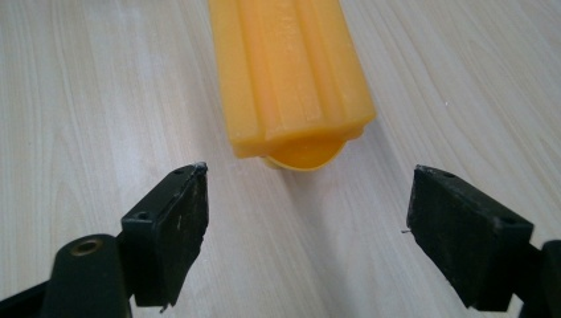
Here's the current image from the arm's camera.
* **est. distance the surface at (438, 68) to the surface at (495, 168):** 9.3 cm
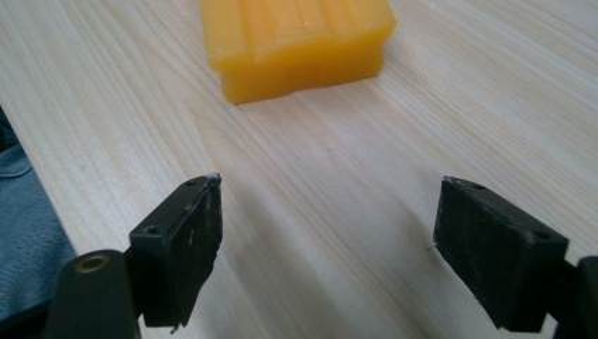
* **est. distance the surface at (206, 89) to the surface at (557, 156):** 15.4 cm
